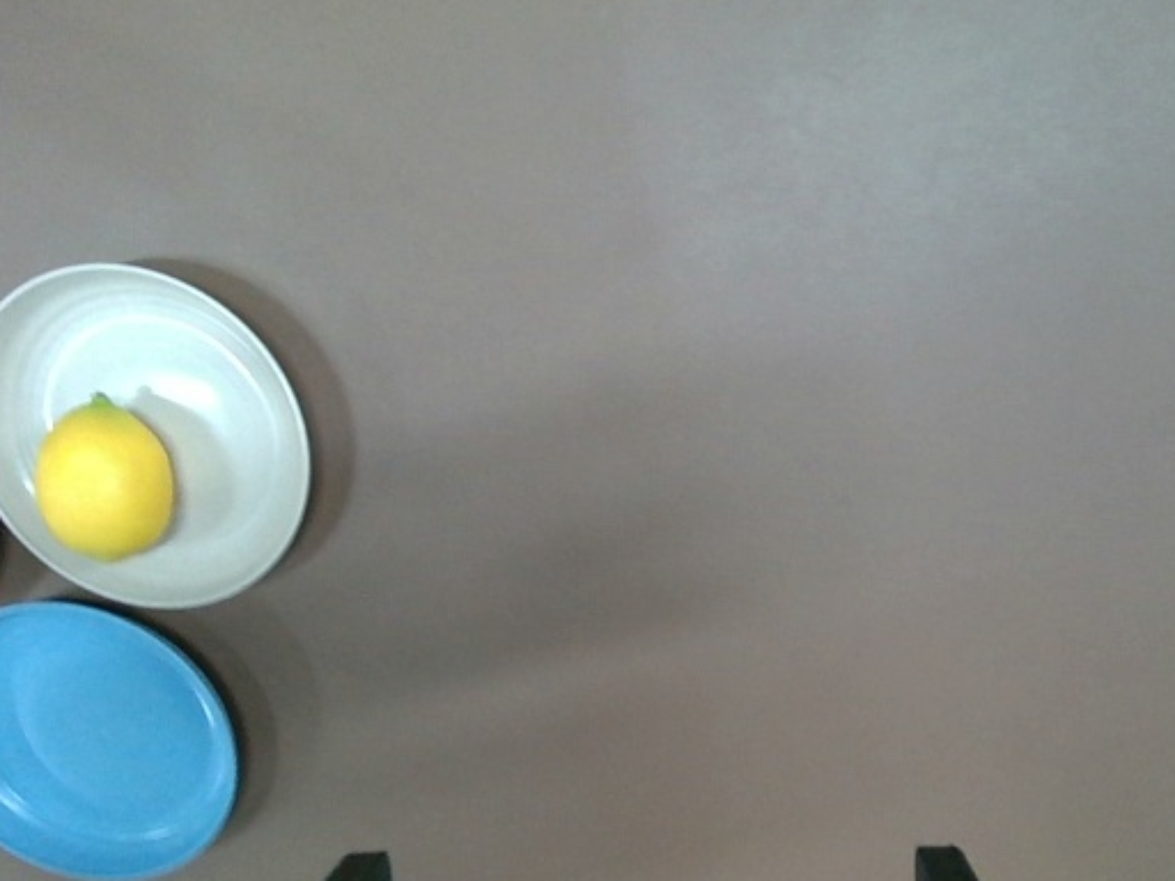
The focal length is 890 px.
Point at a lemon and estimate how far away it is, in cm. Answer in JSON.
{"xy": [102, 482], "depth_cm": 47.1}
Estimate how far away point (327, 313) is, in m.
0.500
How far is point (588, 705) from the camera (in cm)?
56.2
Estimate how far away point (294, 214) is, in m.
0.485
